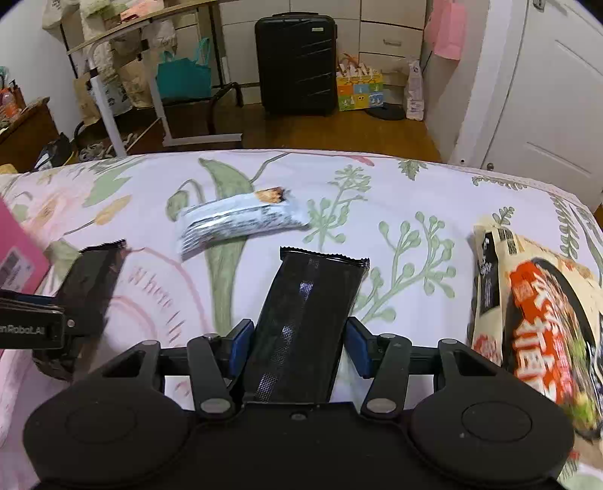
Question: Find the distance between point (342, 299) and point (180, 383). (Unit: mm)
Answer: 109 mm

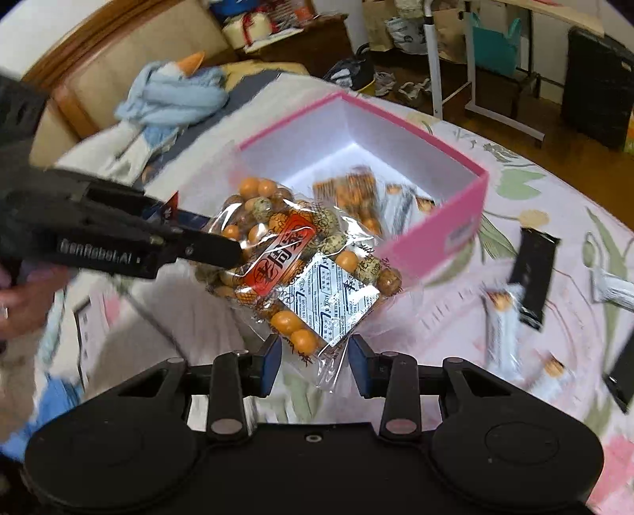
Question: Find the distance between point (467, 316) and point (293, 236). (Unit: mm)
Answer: 227 mm

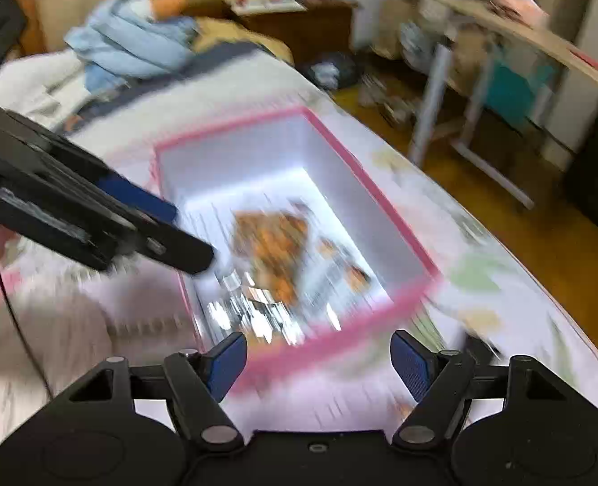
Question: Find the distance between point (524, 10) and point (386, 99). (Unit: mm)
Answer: 859 mm

